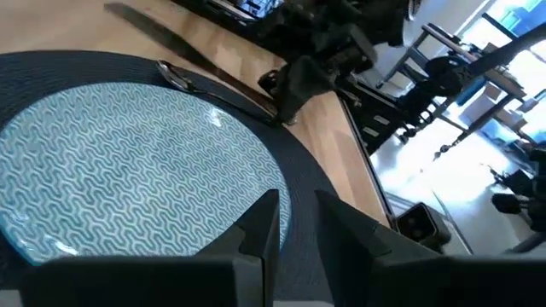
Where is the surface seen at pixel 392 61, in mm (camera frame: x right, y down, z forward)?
(1469, -1182, 3432)

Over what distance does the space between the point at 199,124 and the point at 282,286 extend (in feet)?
0.57

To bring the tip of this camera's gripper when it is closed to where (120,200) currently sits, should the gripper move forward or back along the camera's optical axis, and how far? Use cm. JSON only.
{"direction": "forward", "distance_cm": 8.3}

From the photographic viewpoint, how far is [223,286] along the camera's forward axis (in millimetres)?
35

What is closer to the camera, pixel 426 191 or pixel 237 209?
pixel 237 209

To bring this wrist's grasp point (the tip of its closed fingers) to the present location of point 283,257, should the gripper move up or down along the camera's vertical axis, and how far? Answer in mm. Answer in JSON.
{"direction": "down", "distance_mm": 68}

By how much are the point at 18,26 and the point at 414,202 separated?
225.9 centimetres

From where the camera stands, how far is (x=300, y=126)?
0.43 metres

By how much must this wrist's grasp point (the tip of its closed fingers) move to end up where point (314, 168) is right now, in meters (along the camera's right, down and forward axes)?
(0.041, -0.004, 0.250)

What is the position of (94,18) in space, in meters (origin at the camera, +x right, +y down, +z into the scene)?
(-0.245, -0.187, 0.370)

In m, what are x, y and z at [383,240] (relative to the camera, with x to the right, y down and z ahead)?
(0.026, 0.020, 0.066)

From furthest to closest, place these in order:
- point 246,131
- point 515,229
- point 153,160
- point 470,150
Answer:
1. point 470,150
2. point 515,229
3. point 246,131
4. point 153,160

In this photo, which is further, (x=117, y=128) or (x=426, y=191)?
(x=426, y=191)

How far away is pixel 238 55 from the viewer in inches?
20.19

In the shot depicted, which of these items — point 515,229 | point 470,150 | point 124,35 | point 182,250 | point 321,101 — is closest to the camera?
point 182,250

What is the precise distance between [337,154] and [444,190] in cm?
253.1

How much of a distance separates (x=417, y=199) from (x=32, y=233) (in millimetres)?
2335

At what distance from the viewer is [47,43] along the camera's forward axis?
0.963 feet

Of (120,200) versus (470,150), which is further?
(470,150)

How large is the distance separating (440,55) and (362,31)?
11.434 ft

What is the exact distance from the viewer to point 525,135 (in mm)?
3425

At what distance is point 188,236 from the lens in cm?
19.9

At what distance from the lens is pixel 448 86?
63.2 centimetres

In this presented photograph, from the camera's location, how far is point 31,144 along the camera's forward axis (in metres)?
0.18

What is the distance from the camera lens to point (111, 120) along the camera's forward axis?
0.23m

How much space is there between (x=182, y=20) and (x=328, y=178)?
0.40m

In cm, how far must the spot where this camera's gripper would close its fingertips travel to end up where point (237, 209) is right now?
13.8
